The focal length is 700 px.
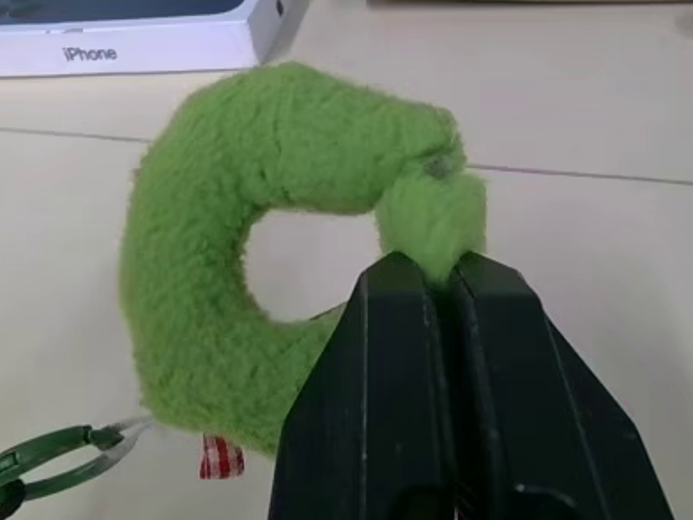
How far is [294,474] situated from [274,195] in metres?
0.050

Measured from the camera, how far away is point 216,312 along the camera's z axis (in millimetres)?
97

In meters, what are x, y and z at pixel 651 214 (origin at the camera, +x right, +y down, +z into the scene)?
(0.099, -0.015, 0.224)

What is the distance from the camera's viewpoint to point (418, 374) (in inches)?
2.64

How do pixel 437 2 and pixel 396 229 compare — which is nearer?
pixel 396 229

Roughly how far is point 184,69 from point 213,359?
0.898 feet

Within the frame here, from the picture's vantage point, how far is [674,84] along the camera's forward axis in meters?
0.271

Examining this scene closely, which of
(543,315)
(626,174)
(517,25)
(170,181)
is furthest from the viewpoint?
(517,25)

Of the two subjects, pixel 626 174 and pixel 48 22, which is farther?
pixel 48 22

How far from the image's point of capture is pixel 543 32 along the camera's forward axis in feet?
1.037

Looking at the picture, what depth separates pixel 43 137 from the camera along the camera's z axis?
31.9cm

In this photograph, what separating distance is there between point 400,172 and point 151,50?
0.912 feet

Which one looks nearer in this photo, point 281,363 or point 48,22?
point 281,363

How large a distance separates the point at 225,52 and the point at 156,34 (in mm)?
35

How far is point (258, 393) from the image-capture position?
96mm

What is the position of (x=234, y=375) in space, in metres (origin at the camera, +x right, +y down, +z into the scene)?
(-0.015, 0.015, 0.096)

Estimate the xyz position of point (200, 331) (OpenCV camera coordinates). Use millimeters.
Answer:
(-20, 10, 97)

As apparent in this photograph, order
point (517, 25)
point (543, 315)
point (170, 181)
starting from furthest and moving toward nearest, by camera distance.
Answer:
point (517, 25), point (170, 181), point (543, 315)

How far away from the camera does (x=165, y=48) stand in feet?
1.106

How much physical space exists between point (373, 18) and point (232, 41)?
0.242 feet

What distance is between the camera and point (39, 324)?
0.762 feet

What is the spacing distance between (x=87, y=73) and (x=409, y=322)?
0.330m

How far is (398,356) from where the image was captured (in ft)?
0.227
